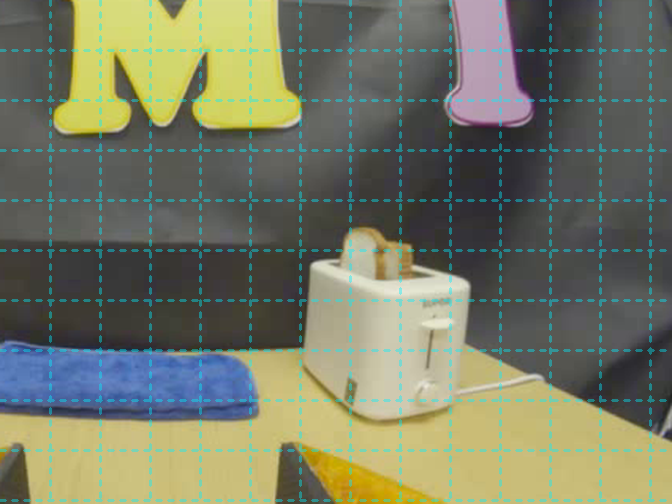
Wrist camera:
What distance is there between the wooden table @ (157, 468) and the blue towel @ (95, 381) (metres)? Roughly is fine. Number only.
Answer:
0.17
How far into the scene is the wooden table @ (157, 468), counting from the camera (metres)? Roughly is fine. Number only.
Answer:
0.40
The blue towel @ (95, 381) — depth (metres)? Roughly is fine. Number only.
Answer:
0.51
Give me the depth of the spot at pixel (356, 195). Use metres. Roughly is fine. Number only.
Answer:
0.74
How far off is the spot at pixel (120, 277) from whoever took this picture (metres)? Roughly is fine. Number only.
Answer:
0.69
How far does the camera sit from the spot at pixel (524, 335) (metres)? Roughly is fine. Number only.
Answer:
0.81
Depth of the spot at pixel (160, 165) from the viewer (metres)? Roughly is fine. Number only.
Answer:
0.69
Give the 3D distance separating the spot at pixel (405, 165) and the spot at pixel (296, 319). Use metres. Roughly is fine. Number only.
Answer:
0.30
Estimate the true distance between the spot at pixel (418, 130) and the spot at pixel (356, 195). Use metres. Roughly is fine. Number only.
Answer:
0.14
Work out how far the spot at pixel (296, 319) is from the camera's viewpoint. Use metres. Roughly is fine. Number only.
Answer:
0.76
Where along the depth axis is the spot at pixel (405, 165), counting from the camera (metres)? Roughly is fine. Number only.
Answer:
0.74
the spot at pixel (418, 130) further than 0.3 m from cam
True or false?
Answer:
True.
